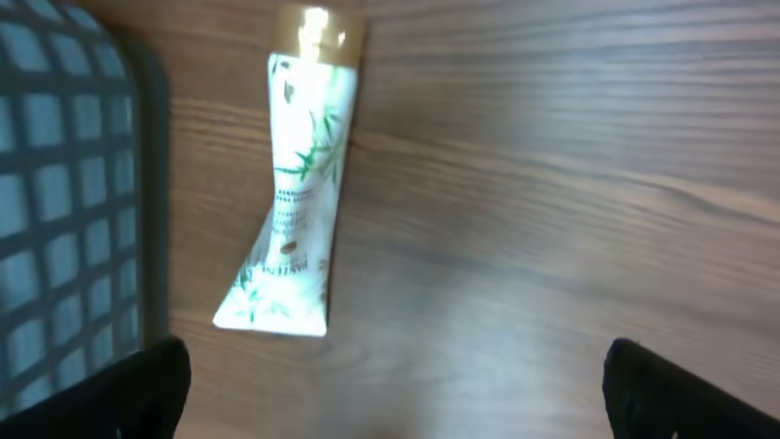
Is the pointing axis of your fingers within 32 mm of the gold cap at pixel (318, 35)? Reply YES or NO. NO
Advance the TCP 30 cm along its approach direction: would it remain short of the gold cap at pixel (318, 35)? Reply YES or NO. NO
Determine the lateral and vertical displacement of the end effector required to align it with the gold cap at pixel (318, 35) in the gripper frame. 36 mm left, 68 mm up
